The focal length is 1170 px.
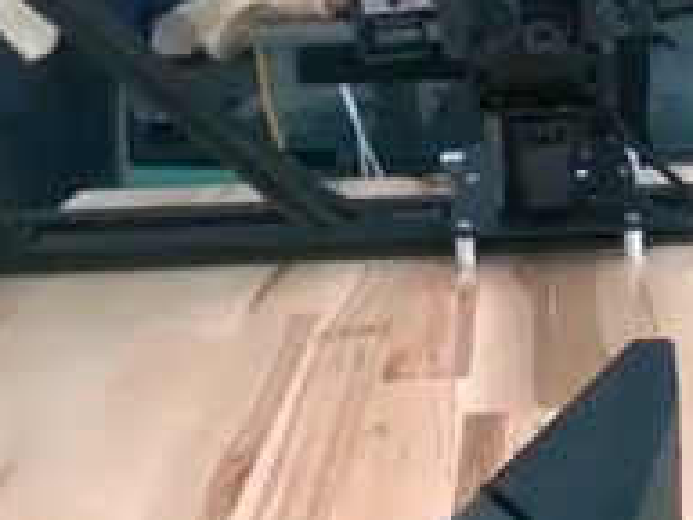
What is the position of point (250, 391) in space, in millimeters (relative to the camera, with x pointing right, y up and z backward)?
(-44, -67, -639)

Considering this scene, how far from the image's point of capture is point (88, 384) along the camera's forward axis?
2.210 ft

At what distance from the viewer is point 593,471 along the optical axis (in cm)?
7.8

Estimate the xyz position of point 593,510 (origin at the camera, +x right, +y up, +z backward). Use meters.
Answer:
(0.015, -0.016, -0.072)

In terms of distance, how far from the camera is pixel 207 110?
84.3 cm

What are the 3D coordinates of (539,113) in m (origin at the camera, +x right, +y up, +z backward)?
(0.125, 0.095, -0.754)

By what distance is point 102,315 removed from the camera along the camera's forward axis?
2.521 ft

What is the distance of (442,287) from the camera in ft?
2.463

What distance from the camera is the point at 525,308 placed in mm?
703

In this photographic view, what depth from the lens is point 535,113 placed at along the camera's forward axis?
0.754 metres

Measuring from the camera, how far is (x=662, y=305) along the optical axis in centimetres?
67.8

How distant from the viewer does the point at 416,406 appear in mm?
600
